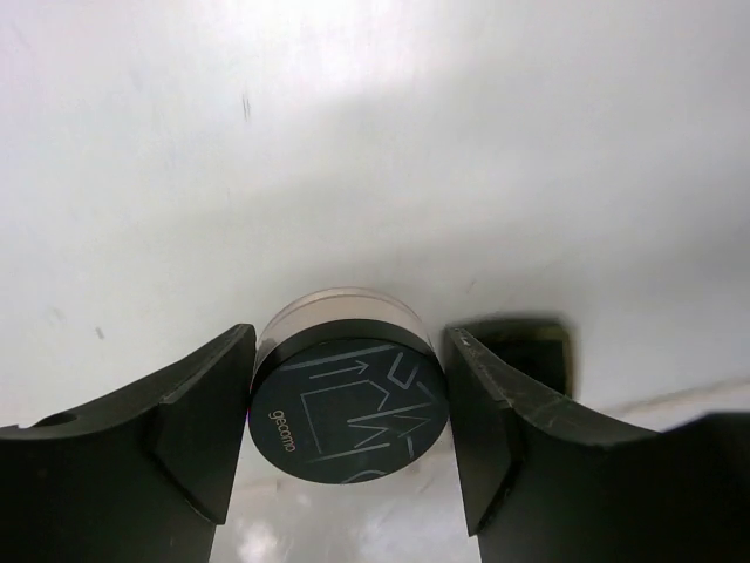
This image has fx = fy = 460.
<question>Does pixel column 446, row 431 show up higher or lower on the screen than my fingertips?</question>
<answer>Lower</answer>
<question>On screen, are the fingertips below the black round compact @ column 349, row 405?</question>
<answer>No</answer>
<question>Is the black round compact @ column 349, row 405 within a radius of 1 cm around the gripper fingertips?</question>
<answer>No</answer>
